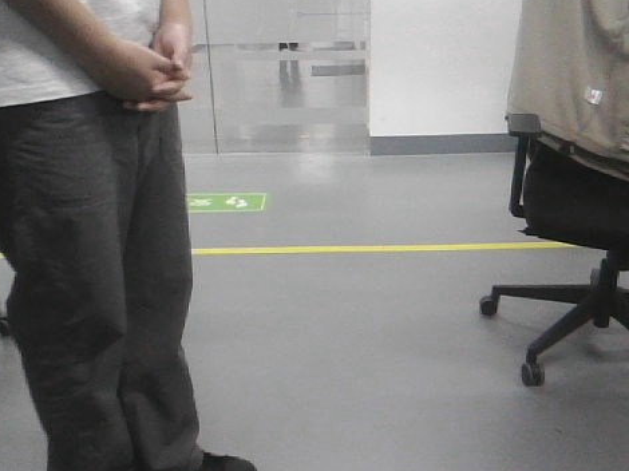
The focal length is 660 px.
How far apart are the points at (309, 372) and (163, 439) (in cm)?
59.3
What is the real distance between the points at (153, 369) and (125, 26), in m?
0.598
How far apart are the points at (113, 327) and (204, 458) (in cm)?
41.1
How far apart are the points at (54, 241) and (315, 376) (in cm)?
95.2
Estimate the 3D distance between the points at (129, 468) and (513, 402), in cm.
91.6
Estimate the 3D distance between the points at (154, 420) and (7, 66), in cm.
68.6
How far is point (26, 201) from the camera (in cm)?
96.8
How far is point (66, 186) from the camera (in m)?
0.941
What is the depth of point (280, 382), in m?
1.769
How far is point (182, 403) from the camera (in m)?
1.306
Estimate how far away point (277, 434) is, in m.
1.557
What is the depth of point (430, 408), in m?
1.624
